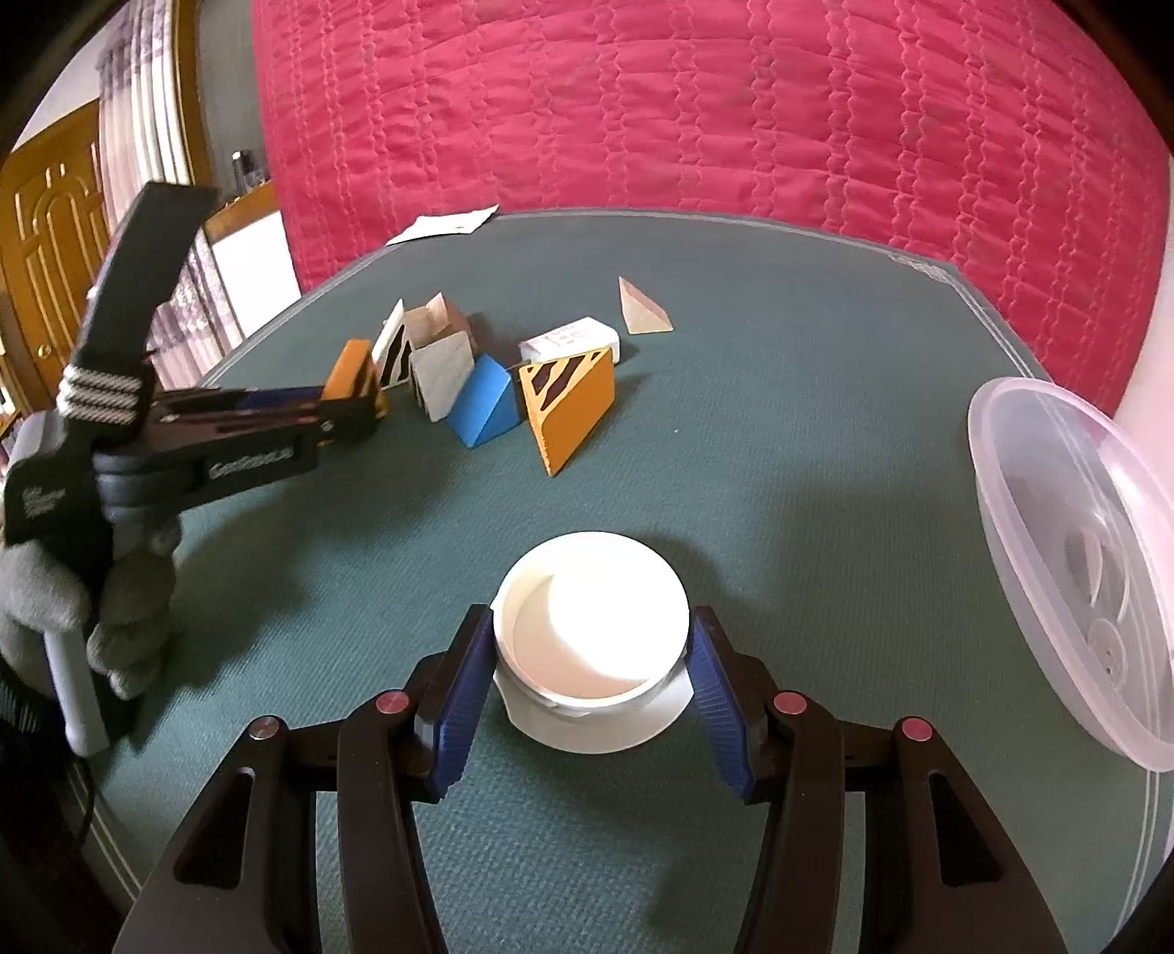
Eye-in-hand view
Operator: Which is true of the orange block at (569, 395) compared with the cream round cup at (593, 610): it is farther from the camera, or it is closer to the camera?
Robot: farther
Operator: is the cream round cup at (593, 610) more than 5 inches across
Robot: no
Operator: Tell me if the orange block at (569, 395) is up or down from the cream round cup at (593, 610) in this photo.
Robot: up
